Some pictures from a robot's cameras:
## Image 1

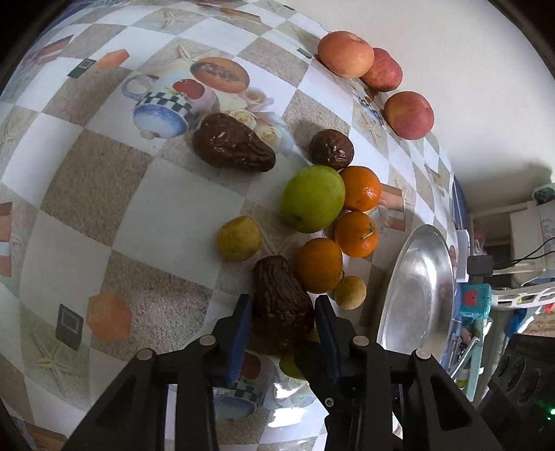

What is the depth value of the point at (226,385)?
62 mm.
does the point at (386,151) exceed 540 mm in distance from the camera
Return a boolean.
False
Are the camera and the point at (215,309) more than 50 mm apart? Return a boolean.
True
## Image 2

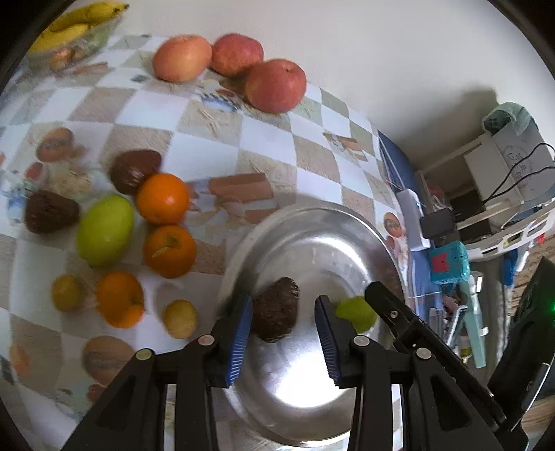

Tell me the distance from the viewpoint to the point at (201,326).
143 mm.
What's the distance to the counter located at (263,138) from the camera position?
217 mm.
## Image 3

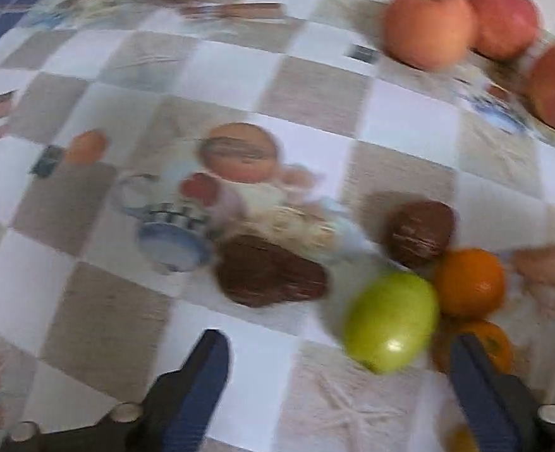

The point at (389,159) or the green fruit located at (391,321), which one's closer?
The green fruit located at (391,321).
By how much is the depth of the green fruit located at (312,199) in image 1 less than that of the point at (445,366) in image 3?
54 mm.
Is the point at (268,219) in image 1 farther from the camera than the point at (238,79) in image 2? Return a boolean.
False
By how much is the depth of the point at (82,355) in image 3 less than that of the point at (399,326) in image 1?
35 mm.
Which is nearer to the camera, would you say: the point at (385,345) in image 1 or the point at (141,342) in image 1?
The point at (141,342) in image 1.
